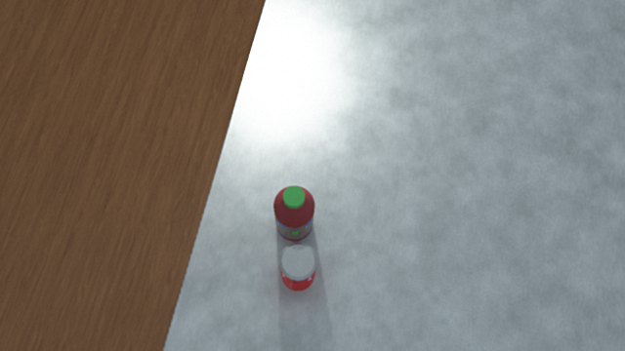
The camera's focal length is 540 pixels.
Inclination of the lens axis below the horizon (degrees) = 71
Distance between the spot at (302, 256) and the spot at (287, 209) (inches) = 2.8
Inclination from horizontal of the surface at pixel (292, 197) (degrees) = 0
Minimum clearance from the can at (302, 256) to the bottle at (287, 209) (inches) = 1.1
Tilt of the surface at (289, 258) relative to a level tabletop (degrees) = 0
